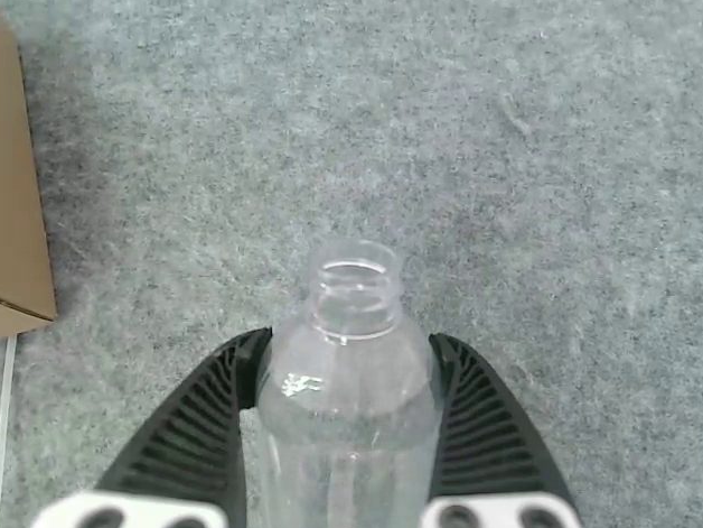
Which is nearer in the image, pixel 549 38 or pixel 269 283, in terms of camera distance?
pixel 269 283

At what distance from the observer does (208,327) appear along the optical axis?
0.220 metres

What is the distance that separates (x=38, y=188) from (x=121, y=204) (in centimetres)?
3.9

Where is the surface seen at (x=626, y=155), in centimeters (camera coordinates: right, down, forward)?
(14.1, -5.6, 25.8)

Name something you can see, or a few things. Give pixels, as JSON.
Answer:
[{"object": "upright clear bottle", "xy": [349, 366]}]

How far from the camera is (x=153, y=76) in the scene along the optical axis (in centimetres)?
26.9

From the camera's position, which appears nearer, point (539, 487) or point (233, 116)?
point (539, 487)

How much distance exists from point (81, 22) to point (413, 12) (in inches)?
7.29

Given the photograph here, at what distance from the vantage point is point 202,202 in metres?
0.243

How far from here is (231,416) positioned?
0.332ft

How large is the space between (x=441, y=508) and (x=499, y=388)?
0.038 m

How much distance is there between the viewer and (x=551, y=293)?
22.9 centimetres

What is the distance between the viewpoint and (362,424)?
13.0 centimetres

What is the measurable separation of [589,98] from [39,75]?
0.959 ft

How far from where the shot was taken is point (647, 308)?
22.7 cm

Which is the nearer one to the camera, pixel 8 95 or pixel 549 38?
pixel 8 95

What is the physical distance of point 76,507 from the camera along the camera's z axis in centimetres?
7.3

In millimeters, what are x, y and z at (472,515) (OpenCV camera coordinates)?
(18, 37, 74)
